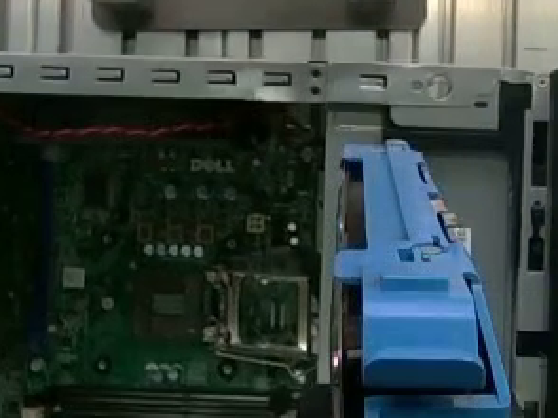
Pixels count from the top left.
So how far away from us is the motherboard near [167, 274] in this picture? 46.2 centimeters.
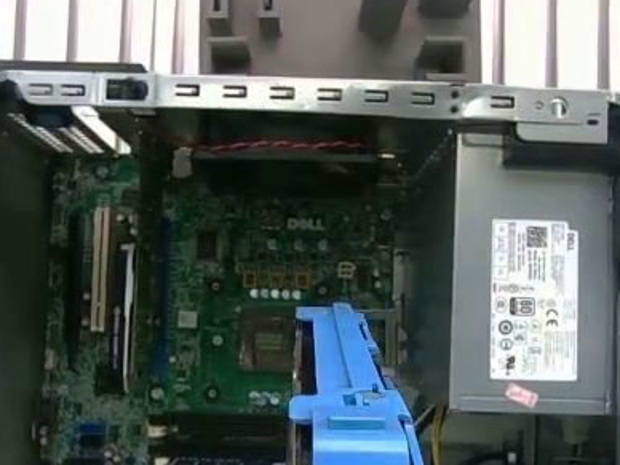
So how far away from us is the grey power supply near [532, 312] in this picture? 30.5 centimeters.
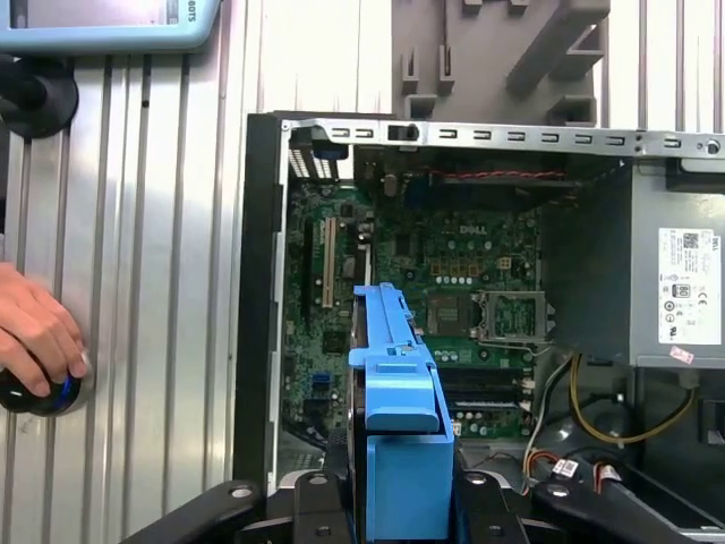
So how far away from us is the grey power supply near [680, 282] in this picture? 29.9 centimeters.
